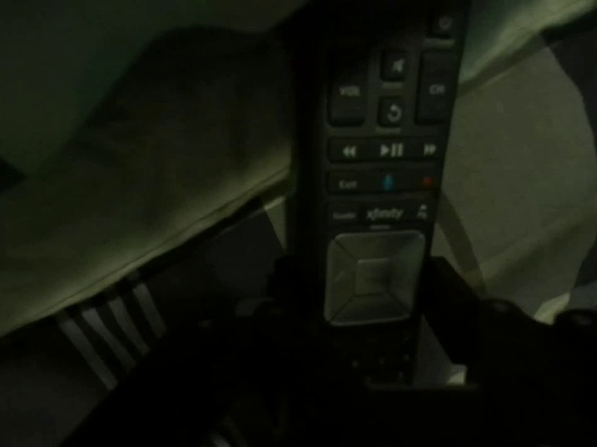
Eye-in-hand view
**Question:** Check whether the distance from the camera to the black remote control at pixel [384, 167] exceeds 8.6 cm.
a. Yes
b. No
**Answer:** a. Yes

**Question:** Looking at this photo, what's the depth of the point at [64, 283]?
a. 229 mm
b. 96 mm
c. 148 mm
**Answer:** c. 148 mm

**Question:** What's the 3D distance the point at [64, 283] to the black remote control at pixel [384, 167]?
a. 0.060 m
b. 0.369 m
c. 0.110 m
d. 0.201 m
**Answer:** c. 0.110 m

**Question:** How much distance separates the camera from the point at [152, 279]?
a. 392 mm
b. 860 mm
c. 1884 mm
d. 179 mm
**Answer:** d. 179 mm

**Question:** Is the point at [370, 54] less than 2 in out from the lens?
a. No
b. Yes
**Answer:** a. No

